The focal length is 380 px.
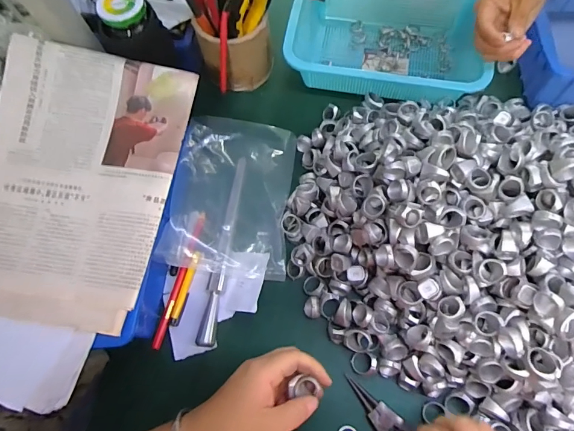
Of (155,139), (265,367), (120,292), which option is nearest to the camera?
(265,367)

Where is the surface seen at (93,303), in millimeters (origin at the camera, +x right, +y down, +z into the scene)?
(-184, 84, 369)

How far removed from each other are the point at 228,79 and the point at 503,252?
408 millimetres

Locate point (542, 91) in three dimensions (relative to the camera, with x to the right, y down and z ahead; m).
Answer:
(0.336, -0.163, 0.485)

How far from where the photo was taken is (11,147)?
16.16 inches

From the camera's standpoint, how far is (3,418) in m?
0.349

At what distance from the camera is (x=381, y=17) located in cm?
58.0

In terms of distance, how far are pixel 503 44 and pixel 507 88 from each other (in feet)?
0.535

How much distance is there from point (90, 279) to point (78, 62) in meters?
0.229

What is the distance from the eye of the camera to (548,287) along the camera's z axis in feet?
1.124

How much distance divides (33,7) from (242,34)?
219mm

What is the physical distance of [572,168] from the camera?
360 mm

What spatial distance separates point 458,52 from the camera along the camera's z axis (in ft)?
1.807

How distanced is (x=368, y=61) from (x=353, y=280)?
1.103 ft

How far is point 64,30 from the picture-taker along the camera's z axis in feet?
1.353

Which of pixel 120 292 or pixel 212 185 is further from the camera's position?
pixel 212 185

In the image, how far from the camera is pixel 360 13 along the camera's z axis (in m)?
0.580

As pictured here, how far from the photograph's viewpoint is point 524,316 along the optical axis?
1.162ft

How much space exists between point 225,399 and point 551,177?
36.8 centimetres

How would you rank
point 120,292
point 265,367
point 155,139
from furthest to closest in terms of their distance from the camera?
point 155,139
point 120,292
point 265,367

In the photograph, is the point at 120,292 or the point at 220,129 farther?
the point at 220,129

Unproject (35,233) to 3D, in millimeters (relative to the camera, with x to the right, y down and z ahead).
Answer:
(-251, 18, 391)

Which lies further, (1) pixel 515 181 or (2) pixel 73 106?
(2) pixel 73 106
